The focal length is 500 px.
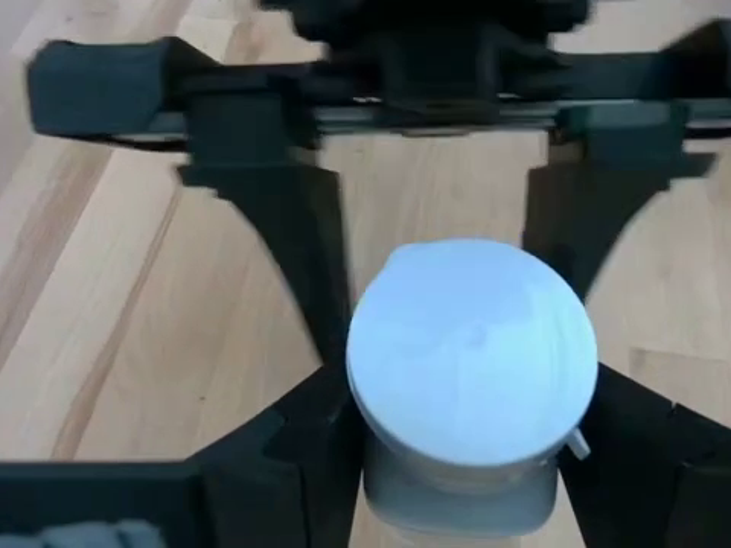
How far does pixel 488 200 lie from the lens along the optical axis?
0.260 meters

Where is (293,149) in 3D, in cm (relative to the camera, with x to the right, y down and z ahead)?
(-1.6, -2.8, 11.4)

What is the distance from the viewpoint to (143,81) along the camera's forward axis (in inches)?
4.25

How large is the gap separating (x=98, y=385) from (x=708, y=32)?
0.822ft

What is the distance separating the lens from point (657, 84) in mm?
114

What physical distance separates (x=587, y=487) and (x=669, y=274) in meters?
0.199

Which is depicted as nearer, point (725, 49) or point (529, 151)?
point (725, 49)

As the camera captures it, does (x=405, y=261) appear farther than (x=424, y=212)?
No

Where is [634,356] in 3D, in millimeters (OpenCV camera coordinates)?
(125, 39, 219)

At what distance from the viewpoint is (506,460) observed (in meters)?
0.067

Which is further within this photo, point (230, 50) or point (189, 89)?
point (230, 50)

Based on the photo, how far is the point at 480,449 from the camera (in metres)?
0.068

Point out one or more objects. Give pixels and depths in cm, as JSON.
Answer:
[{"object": "cap", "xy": [471, 350], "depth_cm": 7.5}]

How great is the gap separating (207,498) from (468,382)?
4.4 cm

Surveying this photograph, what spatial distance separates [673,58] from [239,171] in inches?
4.11

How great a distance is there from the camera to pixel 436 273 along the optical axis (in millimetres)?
84

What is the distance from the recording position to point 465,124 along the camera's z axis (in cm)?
12.3

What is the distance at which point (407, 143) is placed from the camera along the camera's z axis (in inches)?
10.97
